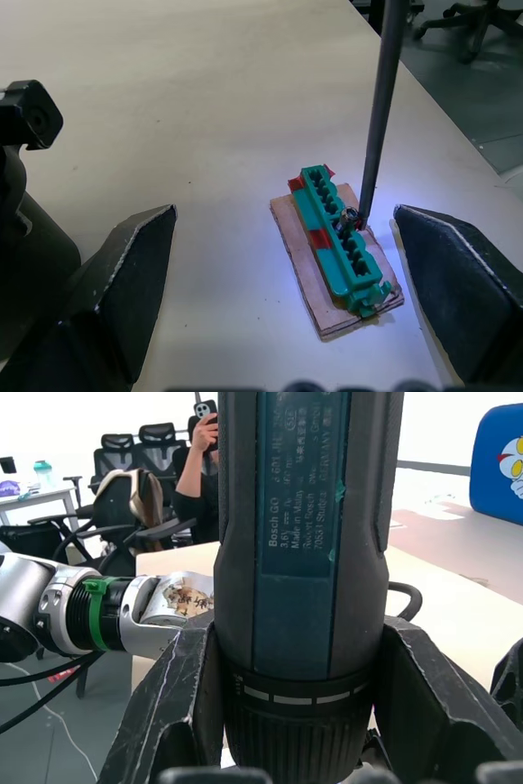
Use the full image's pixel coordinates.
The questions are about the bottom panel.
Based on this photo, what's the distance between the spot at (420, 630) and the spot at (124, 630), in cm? My estimate is 21.0 centimetres.
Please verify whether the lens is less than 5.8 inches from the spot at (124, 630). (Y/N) N.
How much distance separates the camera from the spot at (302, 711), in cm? Approximately 7.3 centimetres.
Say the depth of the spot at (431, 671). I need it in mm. 63 millimetres or so.
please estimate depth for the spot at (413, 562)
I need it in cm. The camera is 47.9 centimetres from the spot at (413, 562).
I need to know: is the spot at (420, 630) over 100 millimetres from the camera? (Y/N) N.
